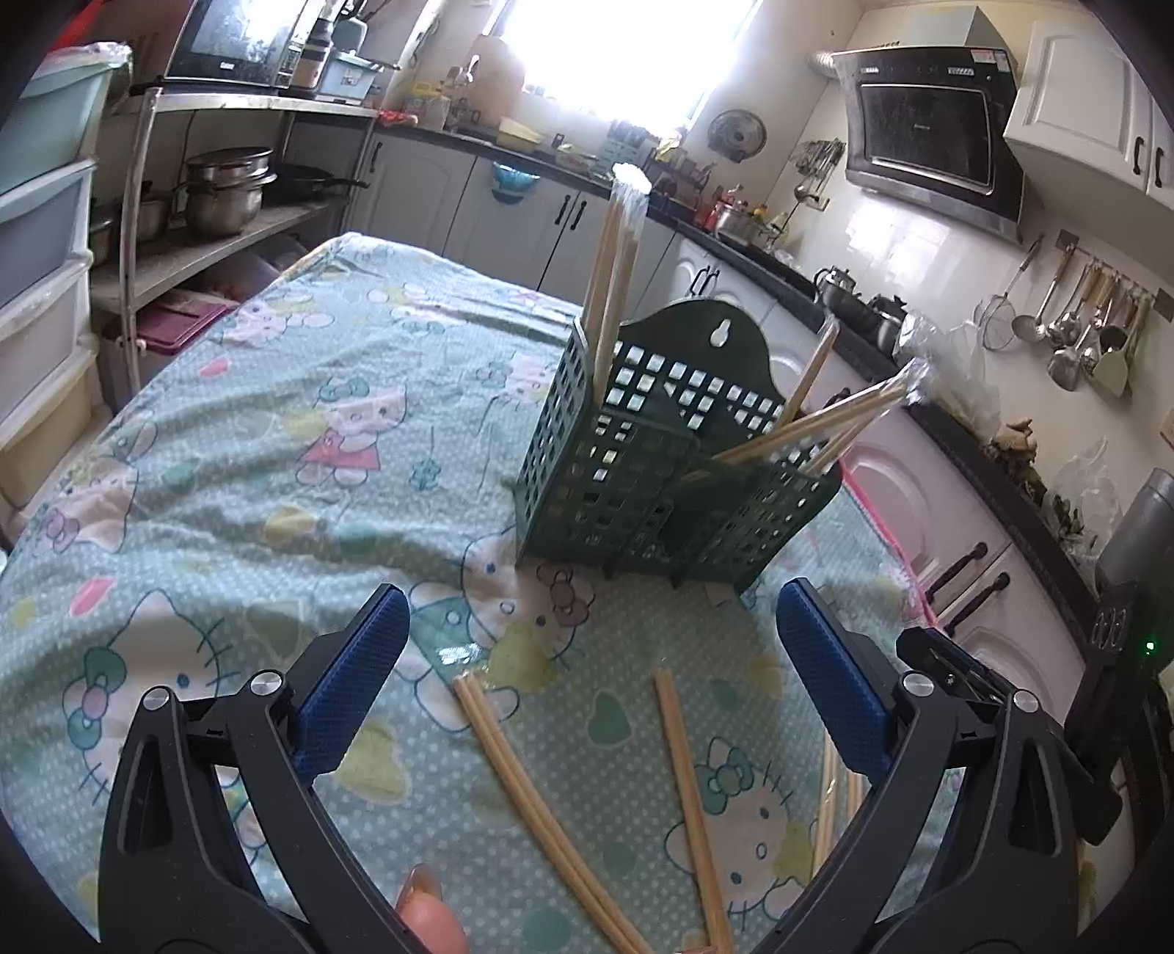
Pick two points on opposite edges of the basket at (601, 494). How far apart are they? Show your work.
Real size ≈ 17.1 cm
Edges: (662, 575), (708, 300)
Apparent size = sqrt((708 - 662)^2 + (575 - 300)^2) = 279 px
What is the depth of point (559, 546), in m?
0.25
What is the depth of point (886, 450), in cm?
61.7
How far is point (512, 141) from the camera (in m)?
1.54
